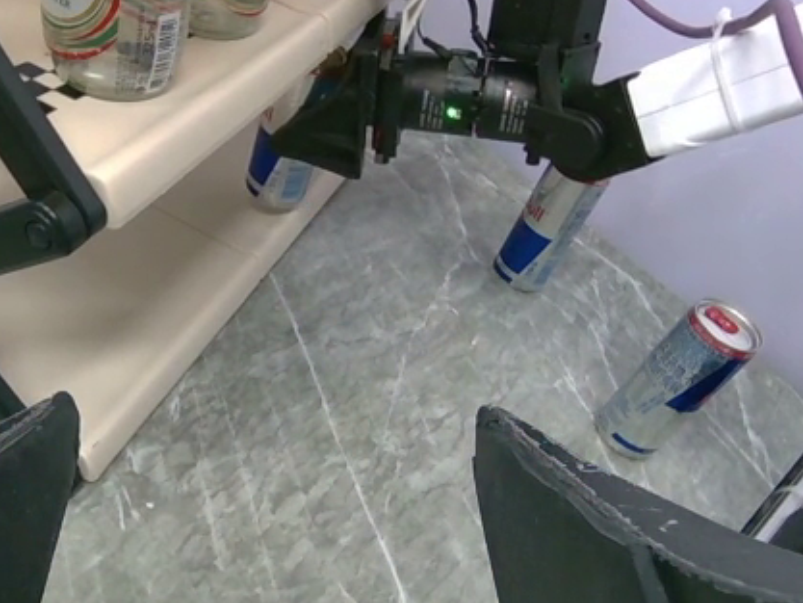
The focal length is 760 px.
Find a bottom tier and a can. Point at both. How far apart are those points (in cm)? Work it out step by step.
Bottom tier: at (106, 324), depth ≈ 51.9 cm
Can: at (705, 349), depth ≈ 51.8 cm
Gap across the image ≈ 41.4 cm
Depth gap = 51.9 - 51.8 = 0.1 cm
Distance = √(gap across the image² + depth gap²) = √(41.4² + 0.1²) = 41.4 cm
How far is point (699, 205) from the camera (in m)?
0.763
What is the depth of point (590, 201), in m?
0.637
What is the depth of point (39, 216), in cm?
29.1
